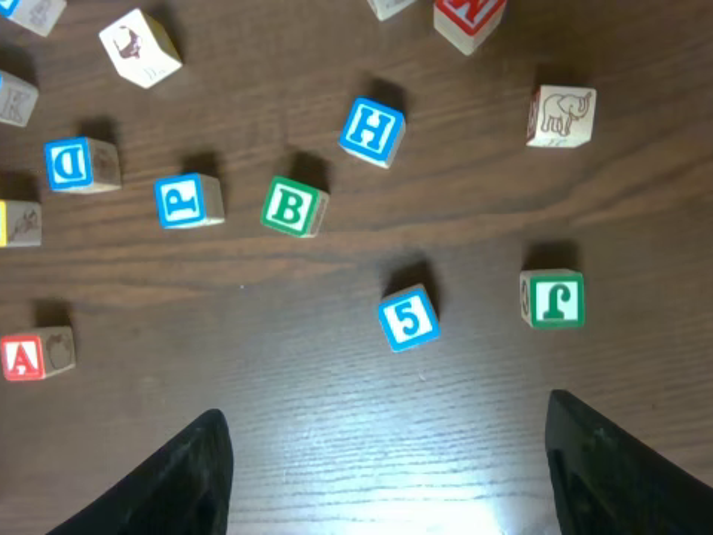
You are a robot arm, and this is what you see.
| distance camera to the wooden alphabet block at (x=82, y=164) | 300 millimetres |
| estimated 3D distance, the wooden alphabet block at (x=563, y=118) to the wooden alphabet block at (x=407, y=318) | 143 millimetres |
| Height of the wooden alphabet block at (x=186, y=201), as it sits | 31 millimetres |
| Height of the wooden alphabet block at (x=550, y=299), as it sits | 31 millimetres |
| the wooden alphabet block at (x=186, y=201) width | 38 millimetres |
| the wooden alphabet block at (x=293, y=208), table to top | 31 millimetres |
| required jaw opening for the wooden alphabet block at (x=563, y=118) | 34 millimetres |
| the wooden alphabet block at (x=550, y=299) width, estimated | 34 millimetres |
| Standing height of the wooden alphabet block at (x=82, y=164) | 31 millimetres |
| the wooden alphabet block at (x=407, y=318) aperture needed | 32 millimetres |
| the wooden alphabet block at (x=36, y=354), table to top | 30 millimetres |
